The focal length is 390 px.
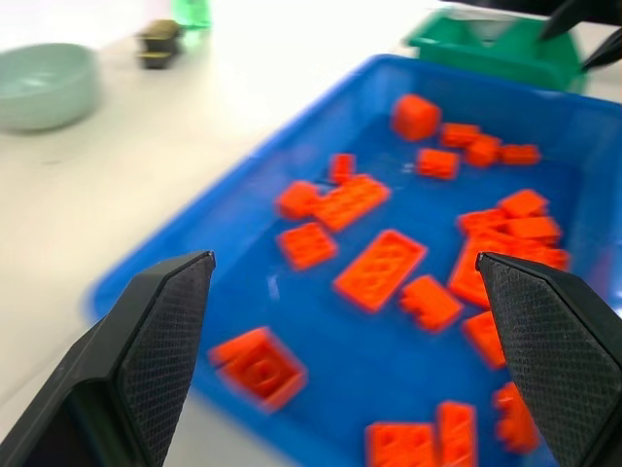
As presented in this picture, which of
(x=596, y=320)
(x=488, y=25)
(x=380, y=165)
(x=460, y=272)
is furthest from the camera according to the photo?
(x=488, y=25)

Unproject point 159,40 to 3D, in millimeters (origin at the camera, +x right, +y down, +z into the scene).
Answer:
(-208, -274, 513)

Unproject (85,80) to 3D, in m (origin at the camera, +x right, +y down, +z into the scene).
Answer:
(-0.245, -0.172, 0.404)

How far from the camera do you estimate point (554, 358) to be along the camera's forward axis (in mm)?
69

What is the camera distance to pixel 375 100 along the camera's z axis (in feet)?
1.274

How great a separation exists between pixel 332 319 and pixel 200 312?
15.5 cm

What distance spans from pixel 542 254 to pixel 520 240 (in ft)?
0.054

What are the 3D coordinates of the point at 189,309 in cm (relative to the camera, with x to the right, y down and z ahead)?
(-2.7, 1.6, 8.3)

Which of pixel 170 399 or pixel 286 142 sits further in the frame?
pixel 286 142

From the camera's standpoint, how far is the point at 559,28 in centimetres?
38.2

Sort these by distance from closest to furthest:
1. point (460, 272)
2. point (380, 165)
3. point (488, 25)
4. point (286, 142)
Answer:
point (460, 272)
point (286, 142)
point (380, 165)
point (488, 25)

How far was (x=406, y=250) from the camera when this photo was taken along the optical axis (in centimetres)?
26.1

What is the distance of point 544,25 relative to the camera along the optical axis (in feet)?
1.290

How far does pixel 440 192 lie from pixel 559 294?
257mm

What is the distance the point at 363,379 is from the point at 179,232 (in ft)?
0.442

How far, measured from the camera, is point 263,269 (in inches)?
10.37

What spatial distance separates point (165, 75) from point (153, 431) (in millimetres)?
543

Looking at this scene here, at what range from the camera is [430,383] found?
0.206 metres

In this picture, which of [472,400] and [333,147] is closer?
[472,400]

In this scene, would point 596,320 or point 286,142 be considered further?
point 286,142

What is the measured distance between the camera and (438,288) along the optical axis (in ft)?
0.766

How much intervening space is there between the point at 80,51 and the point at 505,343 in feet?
1.754

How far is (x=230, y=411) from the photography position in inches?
6.02
